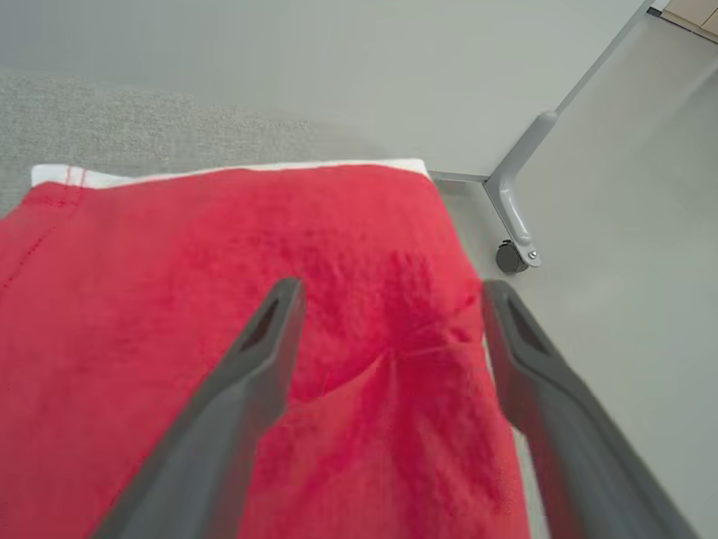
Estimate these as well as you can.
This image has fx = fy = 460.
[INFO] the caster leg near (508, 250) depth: 34 inches
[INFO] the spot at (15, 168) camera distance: 8 inches
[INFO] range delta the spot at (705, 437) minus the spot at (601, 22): 9 inches
